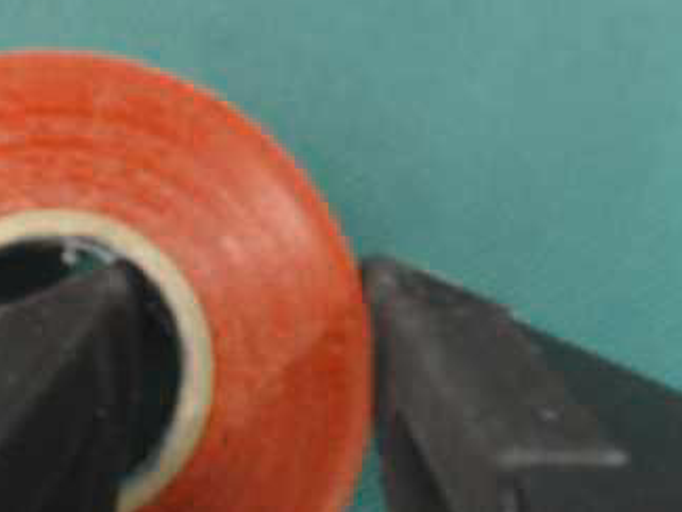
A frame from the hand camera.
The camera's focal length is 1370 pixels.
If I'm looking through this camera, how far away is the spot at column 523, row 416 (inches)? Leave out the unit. 3.9
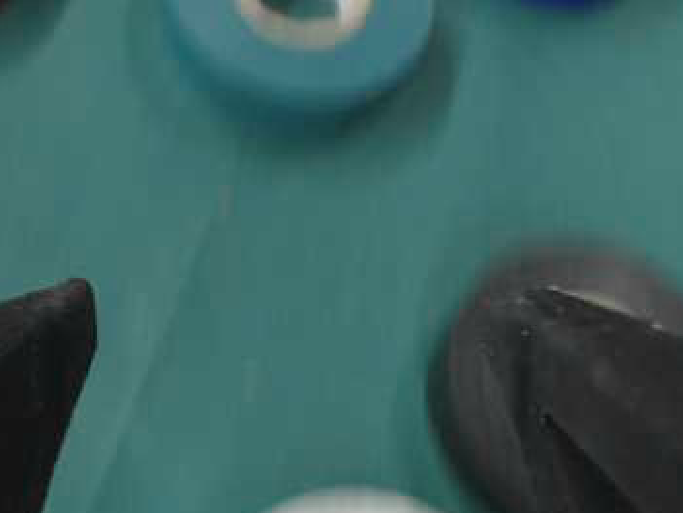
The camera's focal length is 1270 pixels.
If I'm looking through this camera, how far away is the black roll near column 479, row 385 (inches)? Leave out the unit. 11.2
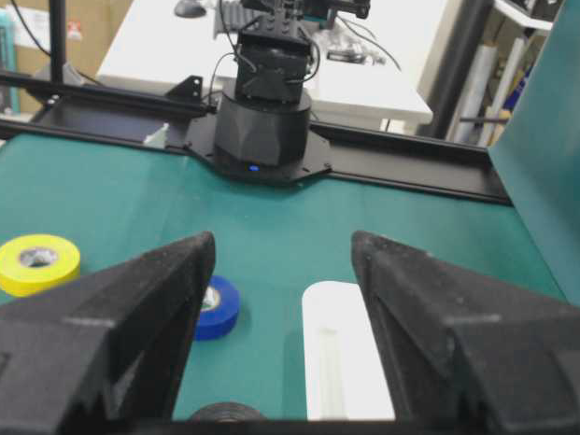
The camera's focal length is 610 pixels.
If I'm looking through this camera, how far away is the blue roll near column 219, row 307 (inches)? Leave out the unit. 21.4
